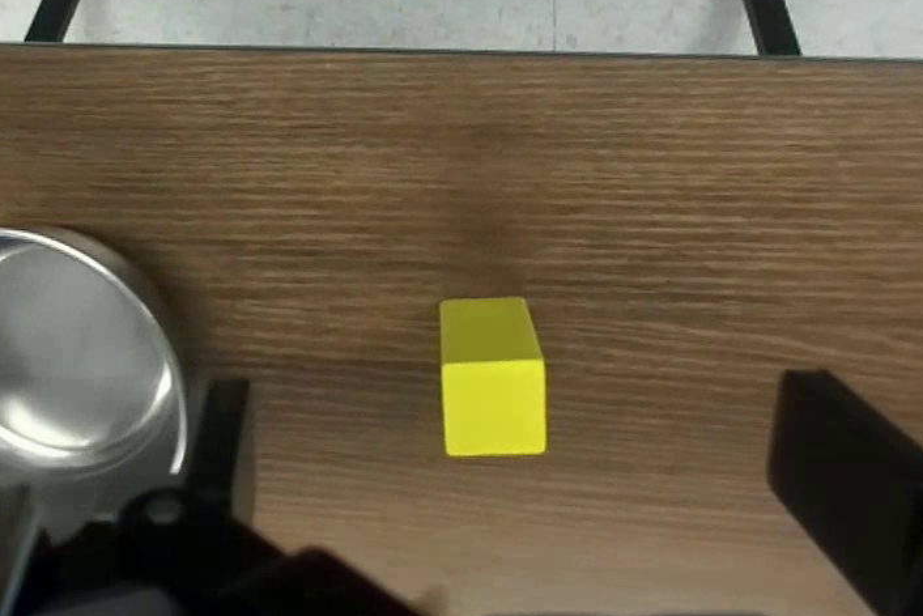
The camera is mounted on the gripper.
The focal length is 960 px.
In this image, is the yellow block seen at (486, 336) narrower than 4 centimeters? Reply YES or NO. YES
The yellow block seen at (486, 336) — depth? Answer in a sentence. The z-distance from the camera to the yellow block seen at (486, 336) is 0.297 meters.
